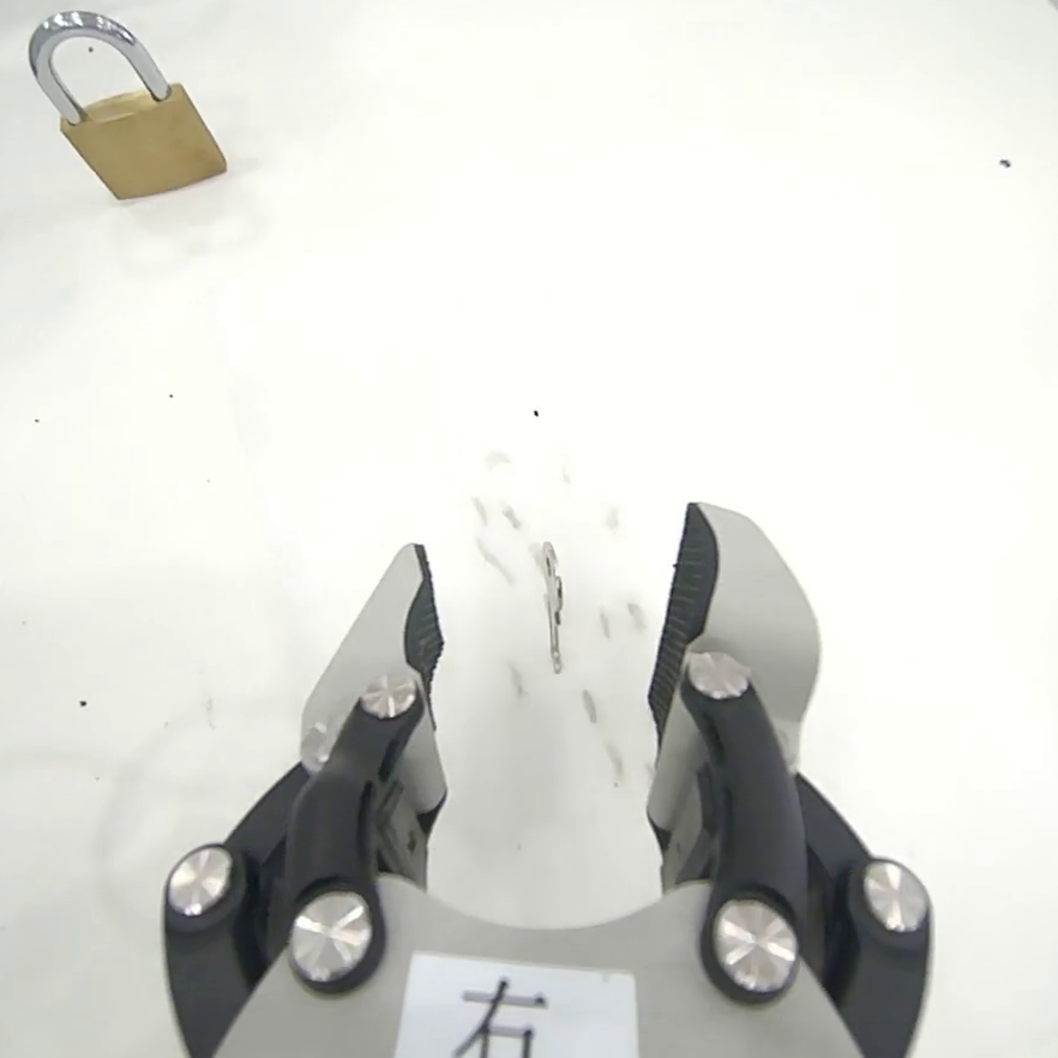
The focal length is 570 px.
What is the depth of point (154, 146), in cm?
19.9
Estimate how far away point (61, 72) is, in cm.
24.2
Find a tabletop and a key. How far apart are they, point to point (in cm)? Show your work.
Tabletop: at (825, 305), depth ≈ 18.9 cm
Key: at (553, 603), depth ≈ 16.6 cm
Gap across the image ≈ 13.5 cm
Depth gap = 18.9 - 16.6 = 2.3 cm
Distance = √(gap across the image² + depth gap²) = √(13.5² + 2.3²) = 13.7 cm
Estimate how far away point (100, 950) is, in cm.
15.1
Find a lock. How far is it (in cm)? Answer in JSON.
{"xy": [145, 151], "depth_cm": 20.0}
